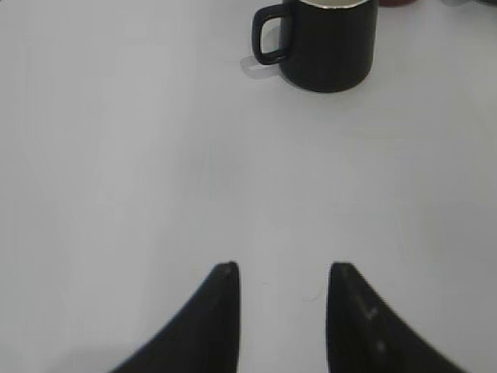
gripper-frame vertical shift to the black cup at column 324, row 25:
4.3 cm up
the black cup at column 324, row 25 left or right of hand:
Right
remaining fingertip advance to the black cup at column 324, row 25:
32.6 cm
